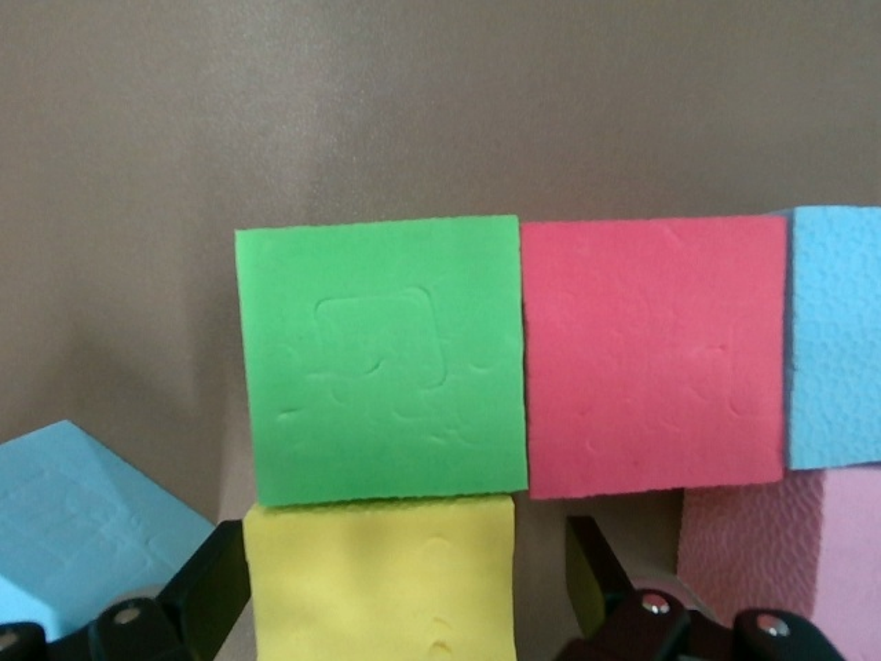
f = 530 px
### Does the pink block at (x=655, y=316) fit in 10 centimetres of space side to side? True or false?
true

### For my lab report, what is the width of the green block at (x=383, y=327)?
Somewhere near 5.9 centimetres.

### If I'm looking through this camera, how far away is the pink block at (x=655, y=316)?
11.7 centimetres.

